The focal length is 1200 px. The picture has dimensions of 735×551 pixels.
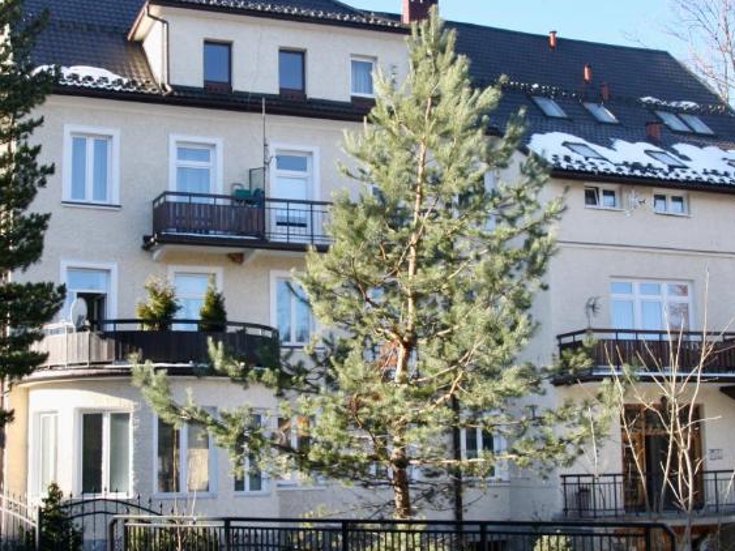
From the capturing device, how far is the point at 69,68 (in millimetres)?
25932

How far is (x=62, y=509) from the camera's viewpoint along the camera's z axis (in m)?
15.8

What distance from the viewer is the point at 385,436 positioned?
15.8 m

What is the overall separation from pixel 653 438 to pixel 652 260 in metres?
4.26

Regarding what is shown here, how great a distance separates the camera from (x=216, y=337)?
870 inches

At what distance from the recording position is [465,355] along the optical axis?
1562cm

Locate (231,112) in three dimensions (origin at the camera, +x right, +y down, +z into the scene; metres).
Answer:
(-3.00, -3.59, 26.48)

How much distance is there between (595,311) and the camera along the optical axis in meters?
27.8

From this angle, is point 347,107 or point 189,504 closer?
point 189,504

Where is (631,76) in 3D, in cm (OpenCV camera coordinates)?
(786, -594, 3593)

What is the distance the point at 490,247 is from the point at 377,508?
3.90m

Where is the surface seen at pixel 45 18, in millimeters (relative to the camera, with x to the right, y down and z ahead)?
(-6130, -4876, 22761)

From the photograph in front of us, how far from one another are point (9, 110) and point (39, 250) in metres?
2.66

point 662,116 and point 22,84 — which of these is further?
point 662,116

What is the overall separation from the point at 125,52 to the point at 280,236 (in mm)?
5926

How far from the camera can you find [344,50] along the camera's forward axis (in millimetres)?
27996

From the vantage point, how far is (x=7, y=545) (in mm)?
16139

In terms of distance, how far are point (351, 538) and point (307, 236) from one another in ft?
43.0

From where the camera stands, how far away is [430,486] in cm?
1683

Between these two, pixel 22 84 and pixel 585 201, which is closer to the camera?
pixel 22 84

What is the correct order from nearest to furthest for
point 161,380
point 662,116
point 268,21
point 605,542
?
point 605,542 → point 161,380 → point 268,21 → point 662,116

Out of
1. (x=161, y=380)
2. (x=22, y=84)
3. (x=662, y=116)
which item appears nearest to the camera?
(x=161, y=380)

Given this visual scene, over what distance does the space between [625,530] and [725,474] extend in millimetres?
17352
